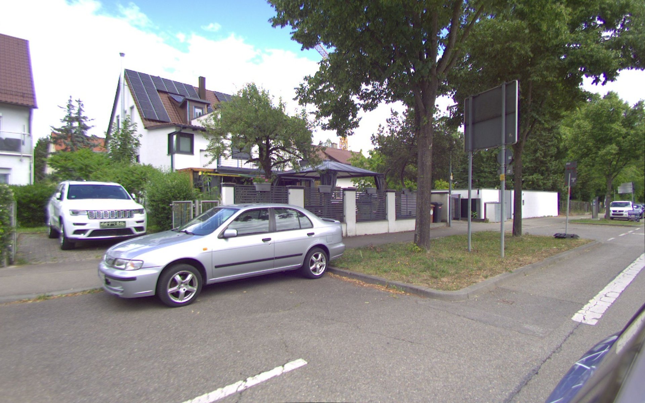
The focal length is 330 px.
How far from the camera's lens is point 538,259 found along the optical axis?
767 centimetres

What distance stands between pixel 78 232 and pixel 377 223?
386 inches

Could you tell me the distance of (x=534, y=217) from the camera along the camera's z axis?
85.8 feet

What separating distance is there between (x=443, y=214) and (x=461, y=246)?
28.4 ft

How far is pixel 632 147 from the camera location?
22.7 metres

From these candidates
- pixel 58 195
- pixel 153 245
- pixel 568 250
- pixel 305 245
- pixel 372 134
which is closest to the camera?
pixel 153 245

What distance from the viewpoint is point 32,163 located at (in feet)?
59.0

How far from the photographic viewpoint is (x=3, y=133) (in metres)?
17.1

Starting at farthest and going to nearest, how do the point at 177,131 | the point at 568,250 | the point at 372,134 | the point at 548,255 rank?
1. the point at 177,131
2. the point at 372,134
3. the point at 568,250
4. the point at 548,255

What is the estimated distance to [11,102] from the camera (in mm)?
17093

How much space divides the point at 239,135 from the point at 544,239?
36.5 feet

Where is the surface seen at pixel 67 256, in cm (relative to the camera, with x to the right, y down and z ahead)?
(-556, 126, 737)

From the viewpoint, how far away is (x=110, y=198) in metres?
9.29

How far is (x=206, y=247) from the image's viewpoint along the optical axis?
4824 mm

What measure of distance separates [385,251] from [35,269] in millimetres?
7152

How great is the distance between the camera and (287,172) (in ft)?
47.4

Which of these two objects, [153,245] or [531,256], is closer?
[153,245]

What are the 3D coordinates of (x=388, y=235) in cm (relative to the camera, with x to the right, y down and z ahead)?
(266, 137, 1269)

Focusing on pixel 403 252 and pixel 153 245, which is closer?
pixel 153 245

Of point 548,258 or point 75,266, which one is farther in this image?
point 548,258

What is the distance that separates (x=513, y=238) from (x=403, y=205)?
4.46 meters

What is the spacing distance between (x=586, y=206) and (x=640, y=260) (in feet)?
116

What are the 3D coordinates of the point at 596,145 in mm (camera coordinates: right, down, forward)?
(19847, -3557, 23749)
